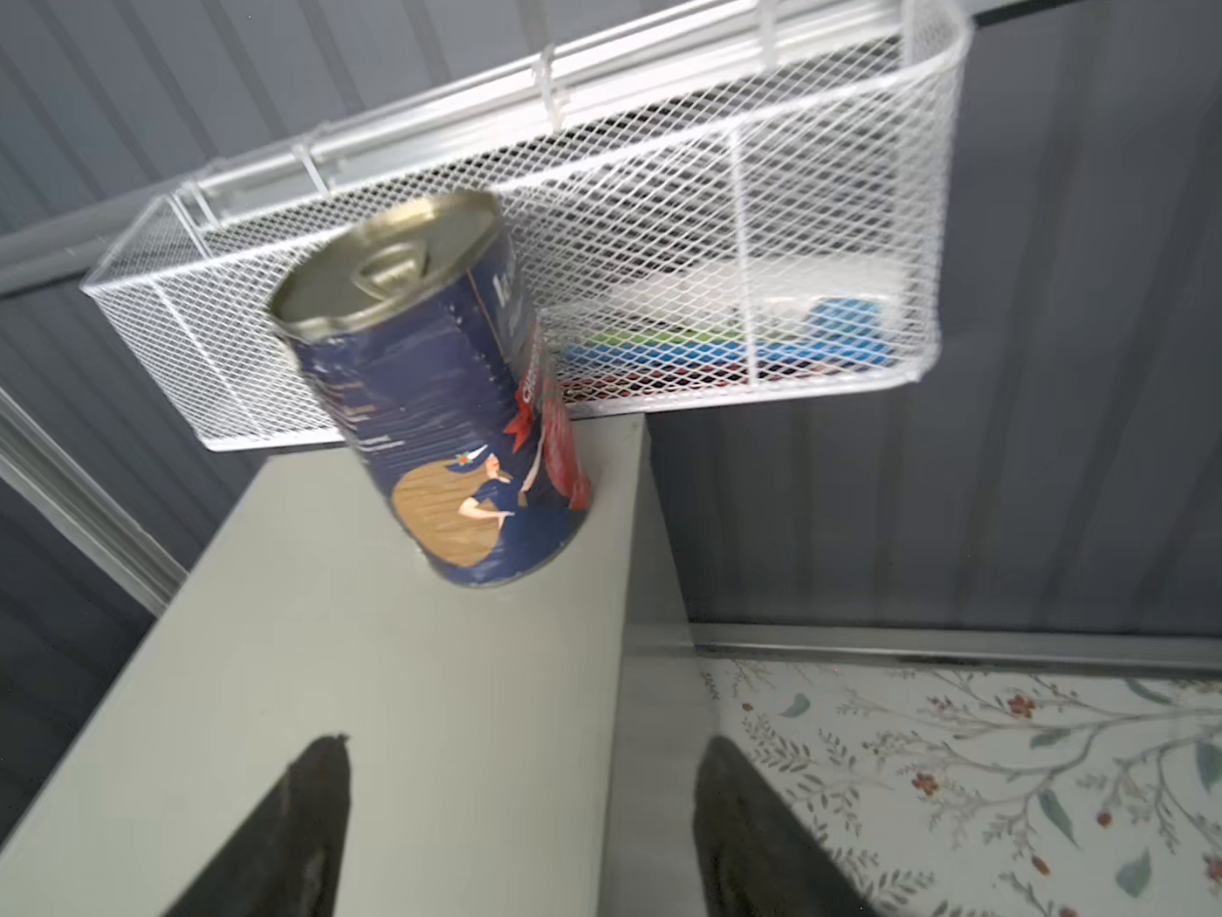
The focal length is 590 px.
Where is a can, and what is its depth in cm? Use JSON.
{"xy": [405, 314], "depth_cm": 14.9}
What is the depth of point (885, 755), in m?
0.438
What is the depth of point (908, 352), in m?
0.222
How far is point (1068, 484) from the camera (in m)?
0.386
